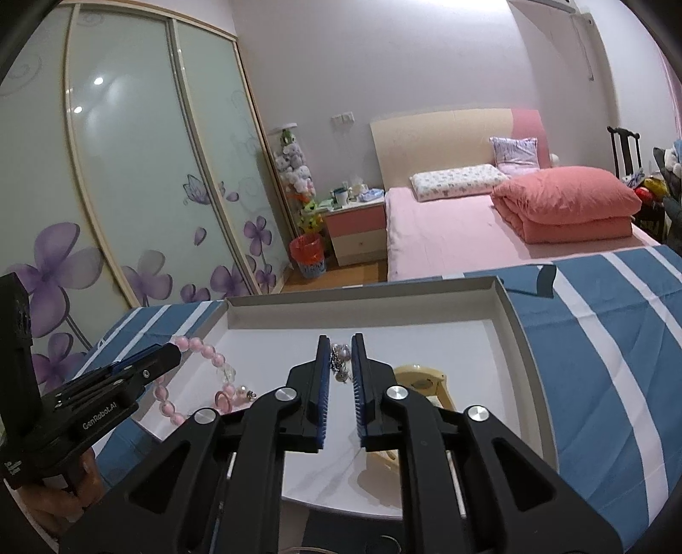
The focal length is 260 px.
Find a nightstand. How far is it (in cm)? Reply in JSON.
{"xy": [356, 227], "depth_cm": 187.5}
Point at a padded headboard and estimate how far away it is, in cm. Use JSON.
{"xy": [432, 141], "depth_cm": 171.3}
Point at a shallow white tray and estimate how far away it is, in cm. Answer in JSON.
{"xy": [460, 327], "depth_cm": 22.6}
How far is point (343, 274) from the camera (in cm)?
193.8
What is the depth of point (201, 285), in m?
1.235
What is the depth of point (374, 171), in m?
1.975
